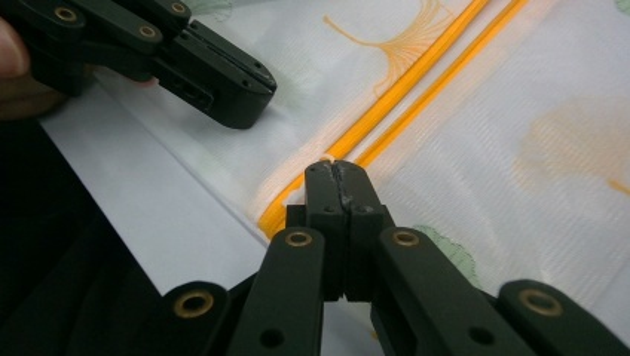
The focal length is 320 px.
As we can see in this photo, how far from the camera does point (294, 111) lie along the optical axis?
0.137 m

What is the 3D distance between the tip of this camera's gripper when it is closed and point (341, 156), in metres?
0.019

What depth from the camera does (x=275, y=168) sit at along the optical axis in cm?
12.7

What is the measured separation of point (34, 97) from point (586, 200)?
8.74 inches

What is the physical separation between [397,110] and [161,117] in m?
0.106

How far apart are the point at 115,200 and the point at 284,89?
86 mm

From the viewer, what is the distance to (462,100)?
125 millimetres

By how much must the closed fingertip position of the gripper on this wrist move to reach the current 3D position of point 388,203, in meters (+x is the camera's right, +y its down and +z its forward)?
(0.017, 0.003, 0.001)

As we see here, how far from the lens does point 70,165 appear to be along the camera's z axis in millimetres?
154

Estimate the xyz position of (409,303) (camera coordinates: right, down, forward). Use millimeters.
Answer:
(16, 21, 55)

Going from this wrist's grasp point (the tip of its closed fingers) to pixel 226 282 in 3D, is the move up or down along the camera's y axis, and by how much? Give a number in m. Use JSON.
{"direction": "down", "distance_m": 0.030}

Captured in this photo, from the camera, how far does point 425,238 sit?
0.226 ft

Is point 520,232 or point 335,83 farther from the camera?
point 335,83

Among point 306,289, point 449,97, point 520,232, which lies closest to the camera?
point 306,289

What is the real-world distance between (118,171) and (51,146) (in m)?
0.052

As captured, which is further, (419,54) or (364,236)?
(419,54)

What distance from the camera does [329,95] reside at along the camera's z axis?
5.41 inches

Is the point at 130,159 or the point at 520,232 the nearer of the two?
the point at 520,232

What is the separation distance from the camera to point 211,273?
11.4 cm

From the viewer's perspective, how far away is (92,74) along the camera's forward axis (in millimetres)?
171

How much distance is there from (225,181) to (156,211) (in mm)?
30

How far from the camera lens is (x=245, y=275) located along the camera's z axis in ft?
0.365

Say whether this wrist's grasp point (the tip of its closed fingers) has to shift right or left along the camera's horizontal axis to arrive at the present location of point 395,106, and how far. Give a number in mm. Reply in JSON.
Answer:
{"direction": "right", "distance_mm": 24}

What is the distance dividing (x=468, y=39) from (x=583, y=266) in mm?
96

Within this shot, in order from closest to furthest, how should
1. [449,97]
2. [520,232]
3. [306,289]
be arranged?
[306,289]
[520,232]
[449,97]

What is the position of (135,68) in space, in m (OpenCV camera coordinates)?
(-0.063, -0.038, 0.113)

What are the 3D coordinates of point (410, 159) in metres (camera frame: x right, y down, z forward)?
(0.035, -0.007, 0.119)
